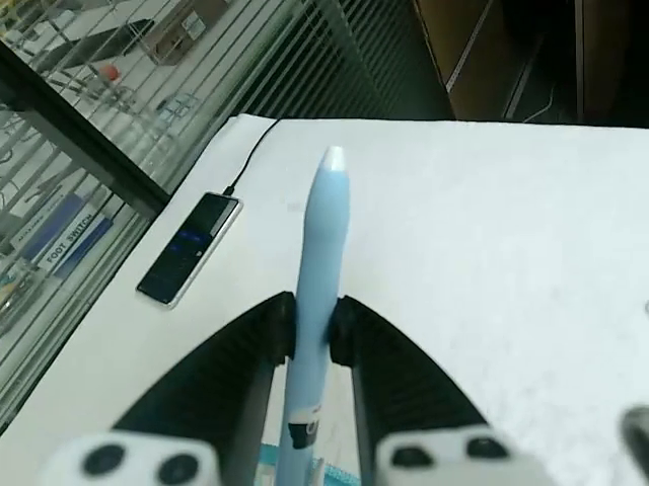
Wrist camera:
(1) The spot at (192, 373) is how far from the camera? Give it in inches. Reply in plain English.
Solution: Its depth is about 3.6 in.
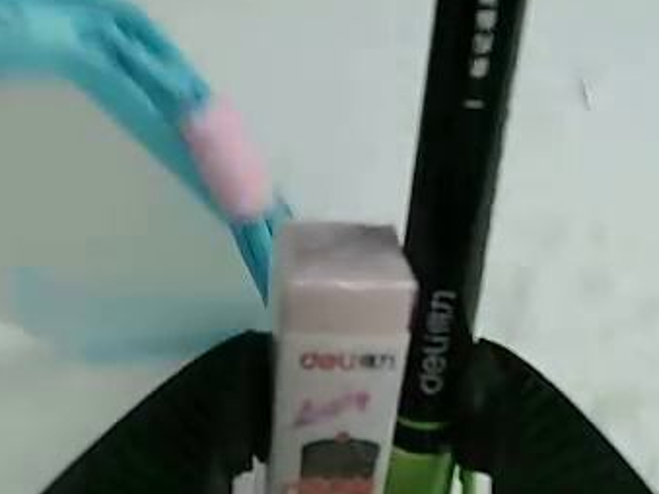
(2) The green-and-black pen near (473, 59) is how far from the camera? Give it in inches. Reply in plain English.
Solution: Its depth is about 4.4 in.
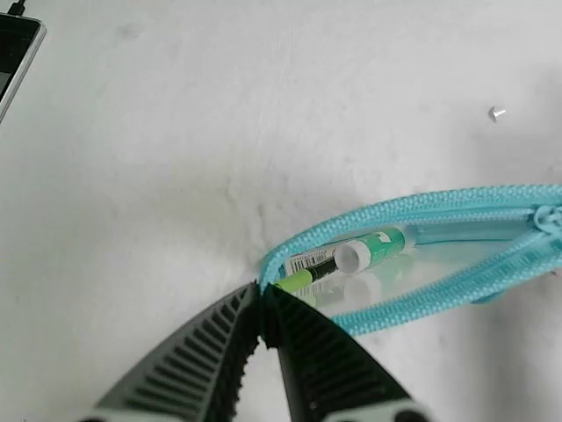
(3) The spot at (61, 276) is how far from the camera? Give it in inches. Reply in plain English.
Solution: Its depth is about 12.8 in.
